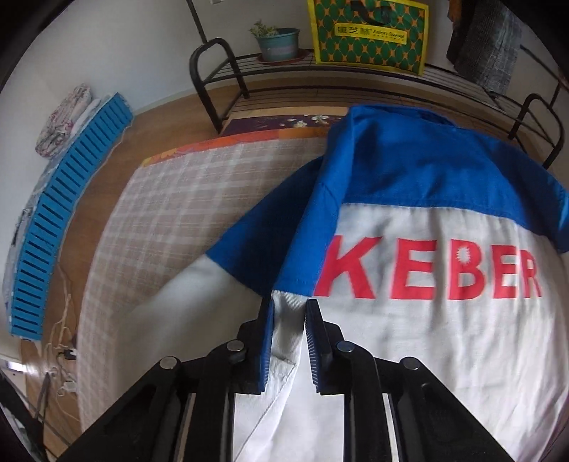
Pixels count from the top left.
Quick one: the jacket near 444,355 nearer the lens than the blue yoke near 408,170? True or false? true
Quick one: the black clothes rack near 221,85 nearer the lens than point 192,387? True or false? false
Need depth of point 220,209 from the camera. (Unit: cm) 23.7
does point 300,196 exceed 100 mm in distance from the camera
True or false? true
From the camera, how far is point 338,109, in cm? 57.0
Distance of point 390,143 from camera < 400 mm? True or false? true
